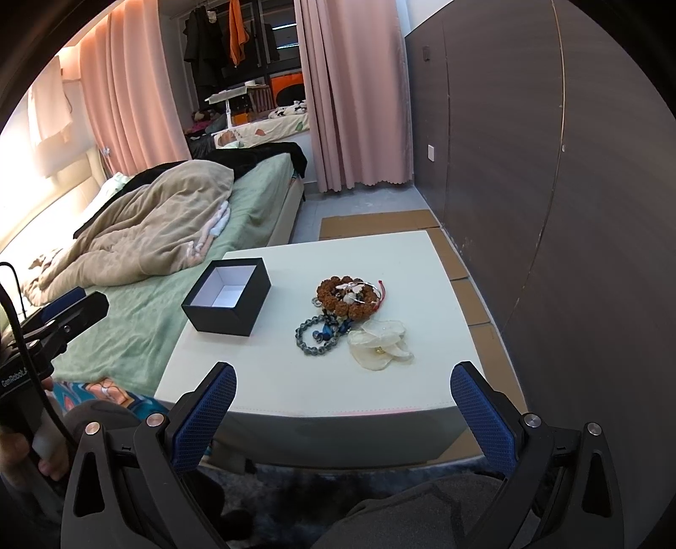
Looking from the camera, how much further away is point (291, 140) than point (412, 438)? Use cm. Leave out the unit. 129.7
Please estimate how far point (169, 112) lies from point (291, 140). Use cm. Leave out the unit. 104.5
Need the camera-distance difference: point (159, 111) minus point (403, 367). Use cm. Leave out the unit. 96.7
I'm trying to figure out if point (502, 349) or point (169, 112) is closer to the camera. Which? point (502, 349)
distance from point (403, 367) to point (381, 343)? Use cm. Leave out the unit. 3.9
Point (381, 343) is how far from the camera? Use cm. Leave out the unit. 30.6
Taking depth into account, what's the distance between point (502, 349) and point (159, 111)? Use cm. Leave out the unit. 254.4
